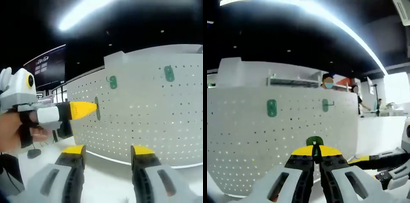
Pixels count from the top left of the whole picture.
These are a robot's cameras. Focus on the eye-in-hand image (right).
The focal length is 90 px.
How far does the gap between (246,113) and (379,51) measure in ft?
12.671

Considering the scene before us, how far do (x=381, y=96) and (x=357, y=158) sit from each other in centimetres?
477.1

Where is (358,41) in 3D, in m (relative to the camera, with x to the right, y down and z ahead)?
(1.223, -1.539, 1.625)

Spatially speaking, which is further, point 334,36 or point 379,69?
point 379,69

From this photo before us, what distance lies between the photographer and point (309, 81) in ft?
8.536

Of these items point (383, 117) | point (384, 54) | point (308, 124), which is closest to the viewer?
point (308, 124)

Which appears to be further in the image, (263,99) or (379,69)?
(379,69)

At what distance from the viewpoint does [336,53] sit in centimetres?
267.2

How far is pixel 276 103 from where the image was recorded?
8.94 inches

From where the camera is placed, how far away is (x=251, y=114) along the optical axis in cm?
18.9

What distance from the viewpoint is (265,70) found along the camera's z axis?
2403 millimetres

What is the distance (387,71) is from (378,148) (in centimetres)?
501.1

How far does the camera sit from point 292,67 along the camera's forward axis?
2873 millimetres

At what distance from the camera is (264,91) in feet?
0.694

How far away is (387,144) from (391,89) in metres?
4.675

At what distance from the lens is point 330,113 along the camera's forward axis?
0.324 metres

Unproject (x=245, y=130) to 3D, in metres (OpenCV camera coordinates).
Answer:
(-0.159, 0.070, 0.176)

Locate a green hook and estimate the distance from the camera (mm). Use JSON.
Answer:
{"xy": [314, 141], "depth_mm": 113}
